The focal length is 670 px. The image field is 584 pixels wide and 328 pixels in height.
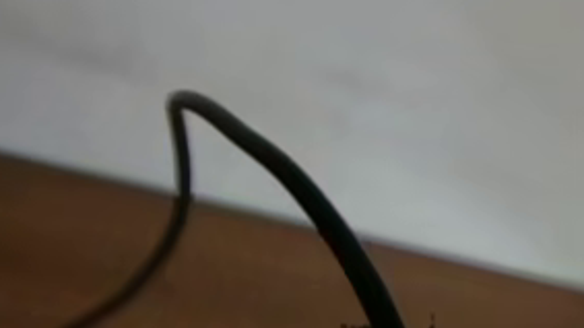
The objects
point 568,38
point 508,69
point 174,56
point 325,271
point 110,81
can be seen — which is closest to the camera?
point 568,38

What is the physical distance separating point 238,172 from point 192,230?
6.0 cm

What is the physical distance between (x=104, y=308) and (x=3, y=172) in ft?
0.349

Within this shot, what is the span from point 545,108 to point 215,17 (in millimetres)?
177

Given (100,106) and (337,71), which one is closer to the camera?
(337,71)

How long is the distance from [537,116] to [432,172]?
0.281 ft

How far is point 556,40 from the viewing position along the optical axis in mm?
299

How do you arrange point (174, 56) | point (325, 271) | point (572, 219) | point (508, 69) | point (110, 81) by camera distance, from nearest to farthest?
1. point (508, 69)
2. point (174, 56)
3. point (110, 81)
4. point (572, 219)
5. point (325, 271)

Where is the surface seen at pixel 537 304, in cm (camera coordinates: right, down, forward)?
(20.5, 11.9, 53.9)

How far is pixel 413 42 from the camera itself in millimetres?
315

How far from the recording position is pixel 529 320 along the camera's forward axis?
1.737 ft

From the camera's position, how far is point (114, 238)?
46.1cm

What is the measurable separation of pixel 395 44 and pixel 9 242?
267mm

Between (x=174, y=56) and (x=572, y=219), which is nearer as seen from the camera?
(x=174, y=56)

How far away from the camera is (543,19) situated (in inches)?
11.34

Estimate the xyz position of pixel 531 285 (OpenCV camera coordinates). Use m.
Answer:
(0.202, 0.104, 0.546)

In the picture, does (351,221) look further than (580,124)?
Yes

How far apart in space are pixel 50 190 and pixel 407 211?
23.1 cm

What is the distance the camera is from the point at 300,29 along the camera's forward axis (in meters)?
0.318

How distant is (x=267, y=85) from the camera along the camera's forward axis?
1.185 ft

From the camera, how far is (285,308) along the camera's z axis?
1.553 ft

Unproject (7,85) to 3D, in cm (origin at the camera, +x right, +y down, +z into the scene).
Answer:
(-14.8, -4.2, 39.1)

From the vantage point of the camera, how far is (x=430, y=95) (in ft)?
1.147
